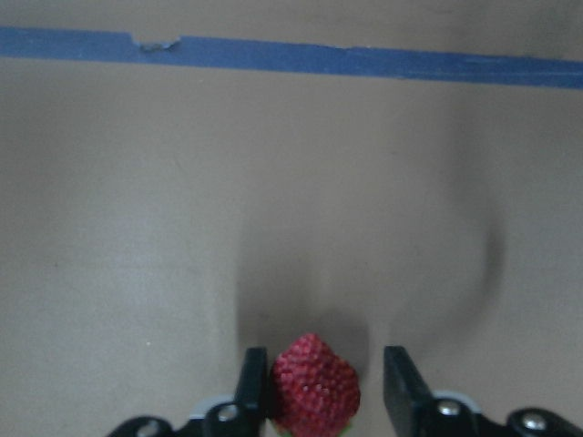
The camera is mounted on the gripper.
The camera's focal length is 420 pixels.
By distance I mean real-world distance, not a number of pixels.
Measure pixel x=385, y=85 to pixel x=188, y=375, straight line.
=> 12.8cm
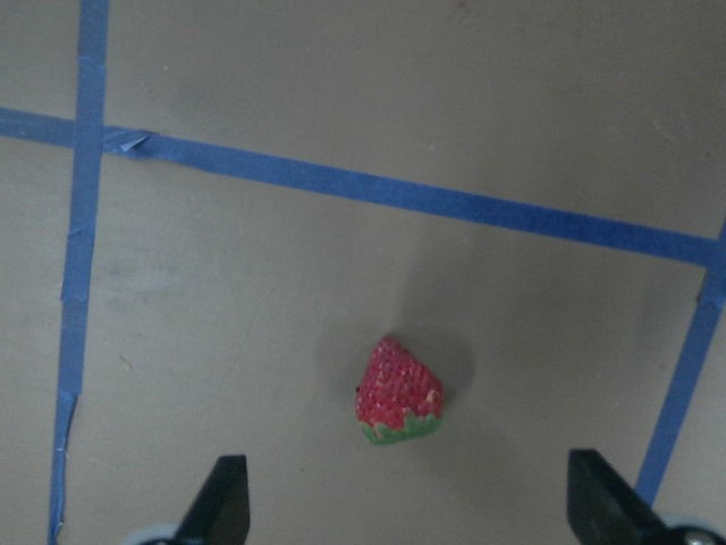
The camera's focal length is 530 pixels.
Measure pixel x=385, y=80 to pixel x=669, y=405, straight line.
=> 16.5cm
